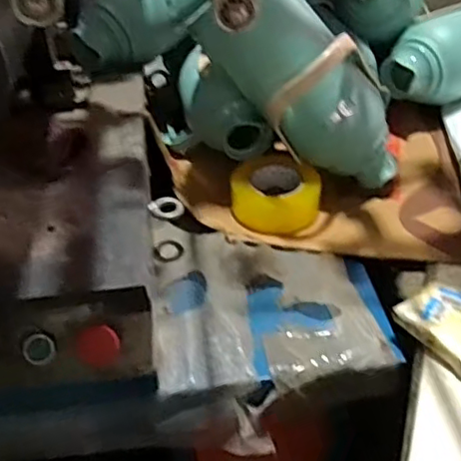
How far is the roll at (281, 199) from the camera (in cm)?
89.0
